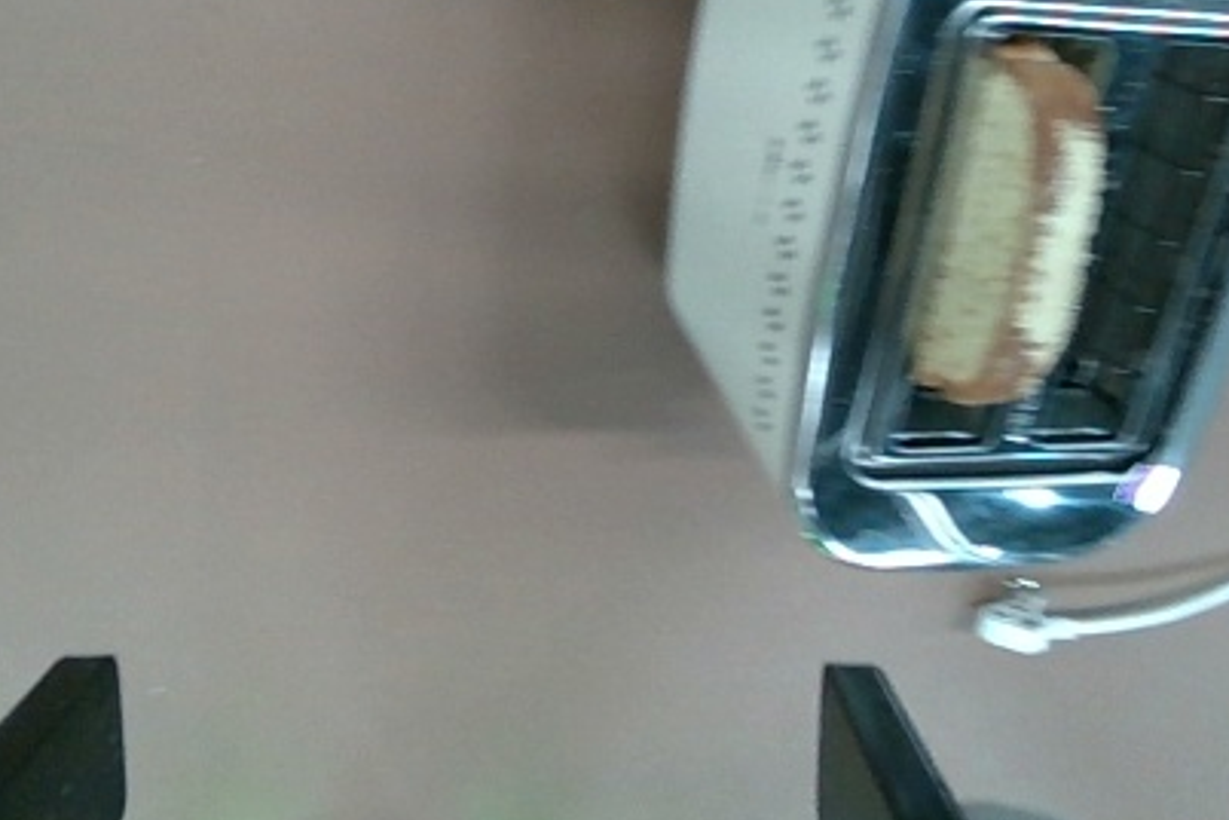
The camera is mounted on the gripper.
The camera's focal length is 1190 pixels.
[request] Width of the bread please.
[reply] 1.8 in.
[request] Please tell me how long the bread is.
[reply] 4.1 in.
